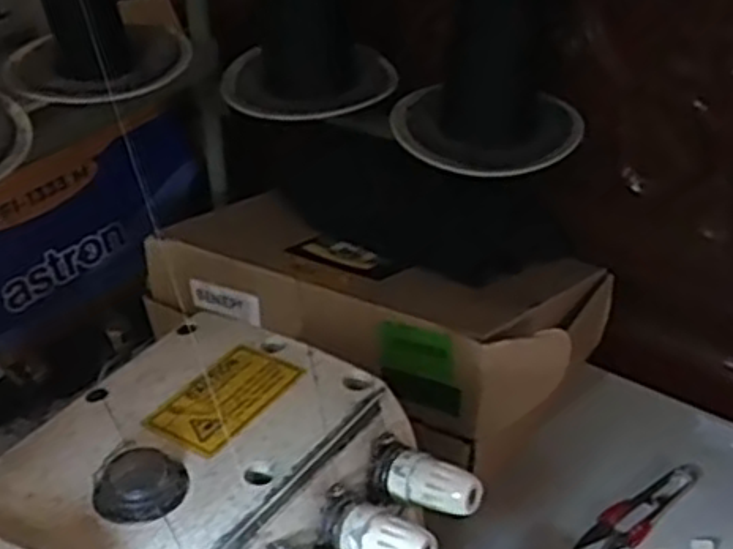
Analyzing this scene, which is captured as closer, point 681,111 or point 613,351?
point 681,111

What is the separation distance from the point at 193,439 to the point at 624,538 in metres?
0.308

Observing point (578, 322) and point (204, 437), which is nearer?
point (204, 437)

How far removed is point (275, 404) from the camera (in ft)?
1.211

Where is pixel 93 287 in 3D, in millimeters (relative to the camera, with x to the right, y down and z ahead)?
(-211, 10, 686)

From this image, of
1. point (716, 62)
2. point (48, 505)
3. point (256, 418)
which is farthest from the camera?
point (716, 62)

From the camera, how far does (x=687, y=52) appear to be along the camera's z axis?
54.0 centimetres

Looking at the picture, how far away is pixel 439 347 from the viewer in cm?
51.0

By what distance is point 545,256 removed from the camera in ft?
2.097

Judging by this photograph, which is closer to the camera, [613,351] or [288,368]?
[288,368]

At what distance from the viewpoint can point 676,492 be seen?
564mm

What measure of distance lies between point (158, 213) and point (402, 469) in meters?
0.454

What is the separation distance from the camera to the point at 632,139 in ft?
1.932

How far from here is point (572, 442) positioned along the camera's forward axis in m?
0.599

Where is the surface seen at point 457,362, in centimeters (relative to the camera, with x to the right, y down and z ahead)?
(5.1, 5.0, 50.5)

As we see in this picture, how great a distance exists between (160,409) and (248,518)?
2.84 inches

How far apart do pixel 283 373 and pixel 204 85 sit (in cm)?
36.0

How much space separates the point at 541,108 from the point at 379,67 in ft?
0.410

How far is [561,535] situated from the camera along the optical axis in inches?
21.29

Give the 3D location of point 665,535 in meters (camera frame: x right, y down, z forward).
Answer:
(0.181, 0.159, 0.539)

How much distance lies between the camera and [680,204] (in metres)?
0.589

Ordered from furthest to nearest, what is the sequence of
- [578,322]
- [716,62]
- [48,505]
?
[578,322] → [716,62] → [48,505]

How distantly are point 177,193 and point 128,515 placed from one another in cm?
46.2
